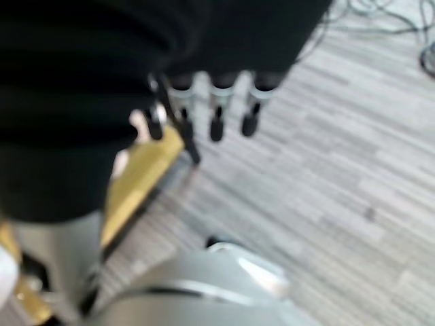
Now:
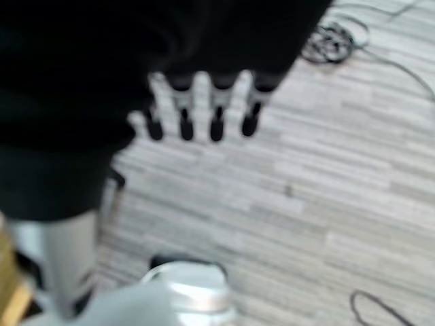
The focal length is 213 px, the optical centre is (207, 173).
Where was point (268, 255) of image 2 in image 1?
[328, 273]
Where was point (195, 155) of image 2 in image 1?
[272, 151]
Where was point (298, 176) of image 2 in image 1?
[385, 201]
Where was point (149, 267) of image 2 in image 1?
[206, 245]
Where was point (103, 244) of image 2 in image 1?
[170, 211]
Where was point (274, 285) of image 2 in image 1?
[326, 305]
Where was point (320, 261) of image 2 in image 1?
[387, 298]
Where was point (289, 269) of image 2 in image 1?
[349, 295]
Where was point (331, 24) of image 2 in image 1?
out of view
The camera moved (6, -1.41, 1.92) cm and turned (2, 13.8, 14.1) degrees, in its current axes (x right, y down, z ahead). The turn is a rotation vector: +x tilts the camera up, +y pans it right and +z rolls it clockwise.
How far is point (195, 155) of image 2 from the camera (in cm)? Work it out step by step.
In image 1: (272, 151)
Lens distortion: small
Without the rotation = (272, 151) rotated by (-2, -13.8, -14.1) degrees = (213, 151)
Parallax in x = 213 − 195 = 18 px
Pixels from centre = 213 − 207 = 6 px
Depth = (focal length × move right − pixels from centre × move ahead) / parallax = (213 × 6 − 6 × 1.92) / 18 = (1278 − 11.52) / 18 = 1266.48 / 18 = 70.4 cm
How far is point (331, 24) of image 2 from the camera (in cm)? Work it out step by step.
In image 1: out of view, so can't triangulate
Estimated depth ≈ 95.1 cm
